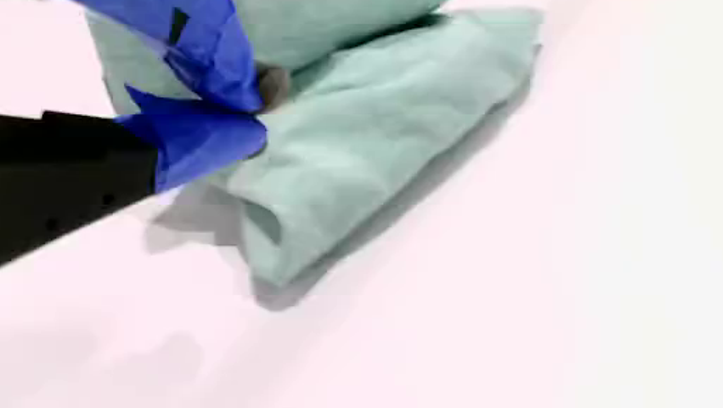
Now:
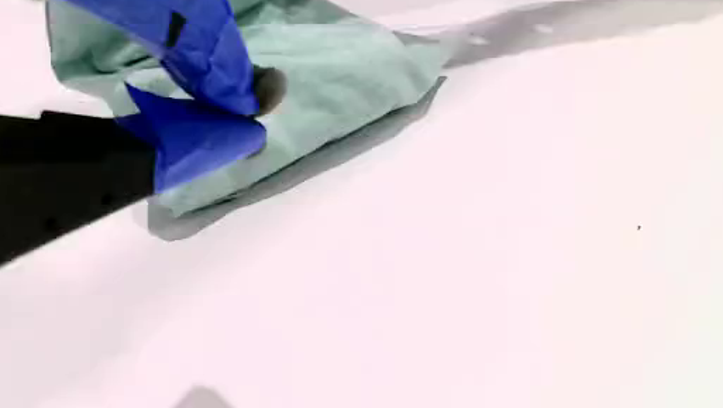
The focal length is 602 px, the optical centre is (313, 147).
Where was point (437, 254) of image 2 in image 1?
[588, 286]
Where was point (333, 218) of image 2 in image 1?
[448, 254]
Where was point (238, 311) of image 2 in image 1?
[368, 395]
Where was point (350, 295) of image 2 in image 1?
[493, 358]
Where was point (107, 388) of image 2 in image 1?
out of view
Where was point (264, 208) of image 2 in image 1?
[367, 253]
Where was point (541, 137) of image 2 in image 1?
[682, 99]
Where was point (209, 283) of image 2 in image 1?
[328, 361]
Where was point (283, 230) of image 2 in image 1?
[396, 280]
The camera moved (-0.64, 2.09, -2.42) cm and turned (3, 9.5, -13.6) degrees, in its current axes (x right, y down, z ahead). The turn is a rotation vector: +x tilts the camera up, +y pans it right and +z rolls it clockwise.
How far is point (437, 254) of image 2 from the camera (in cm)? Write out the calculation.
Match in image 1: (588, 286)
Lens distortion: too large to triangulate
Estimated depth ~ 17.3 cm
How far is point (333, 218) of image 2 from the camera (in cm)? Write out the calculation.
Match in image 1: (448, 254)
Lens distortion: too large to triangulate
Estimated depth ~ 19.1 cm
